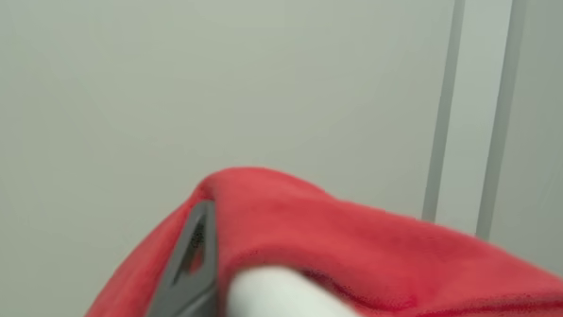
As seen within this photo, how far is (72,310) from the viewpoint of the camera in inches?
23.23

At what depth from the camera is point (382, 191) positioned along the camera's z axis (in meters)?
0.99

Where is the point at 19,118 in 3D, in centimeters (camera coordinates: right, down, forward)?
(-30.6, -4.8, 51.2)

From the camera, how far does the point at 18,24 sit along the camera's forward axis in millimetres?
493

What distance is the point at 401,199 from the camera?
41.15 inches

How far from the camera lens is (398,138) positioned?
99.1cm

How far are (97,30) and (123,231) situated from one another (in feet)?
0.87

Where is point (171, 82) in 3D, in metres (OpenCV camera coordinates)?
(-0.152, -0.104, 0.629)

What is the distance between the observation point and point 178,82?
63.5 centimetres

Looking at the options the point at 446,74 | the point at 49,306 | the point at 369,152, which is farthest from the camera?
the point at 446,74

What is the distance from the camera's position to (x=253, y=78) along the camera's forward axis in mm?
718

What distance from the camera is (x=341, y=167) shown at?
0.89 metres

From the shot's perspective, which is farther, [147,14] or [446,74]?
[446,74]

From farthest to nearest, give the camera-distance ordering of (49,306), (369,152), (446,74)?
1. (446,74)
2. (369,152)
3. (49,306)

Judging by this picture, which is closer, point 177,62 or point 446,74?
point 177,62

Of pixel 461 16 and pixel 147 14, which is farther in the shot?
pixel 461 16

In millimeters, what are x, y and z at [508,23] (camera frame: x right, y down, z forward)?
(445, -265, 970)

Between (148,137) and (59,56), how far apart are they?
155 mm

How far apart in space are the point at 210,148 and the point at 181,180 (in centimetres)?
6.6

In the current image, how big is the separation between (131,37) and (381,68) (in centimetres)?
49.9

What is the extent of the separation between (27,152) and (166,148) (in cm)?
18.5

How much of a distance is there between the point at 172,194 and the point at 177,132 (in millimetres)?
91

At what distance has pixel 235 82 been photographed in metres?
0.70
